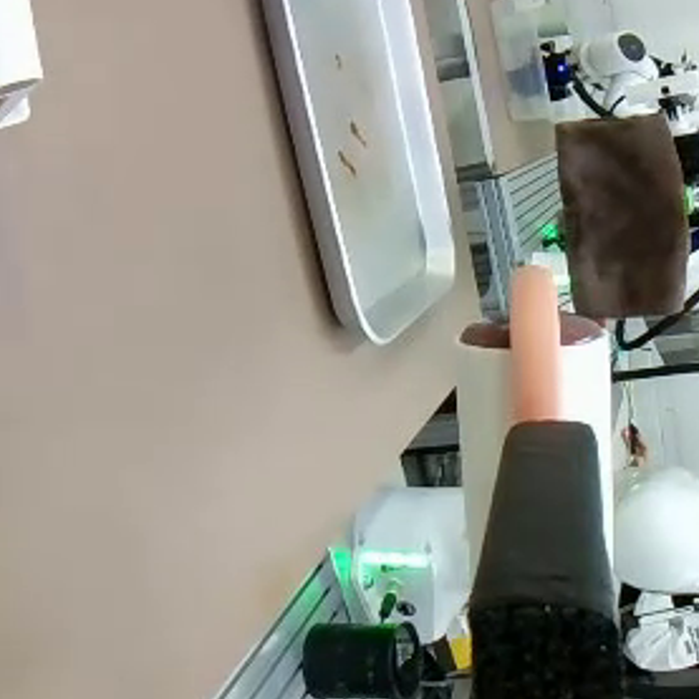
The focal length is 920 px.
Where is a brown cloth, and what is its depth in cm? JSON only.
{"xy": [619, 162], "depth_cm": 68.9}
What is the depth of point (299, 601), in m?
0.90
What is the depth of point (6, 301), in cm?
36.9
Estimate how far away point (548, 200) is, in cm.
241.6
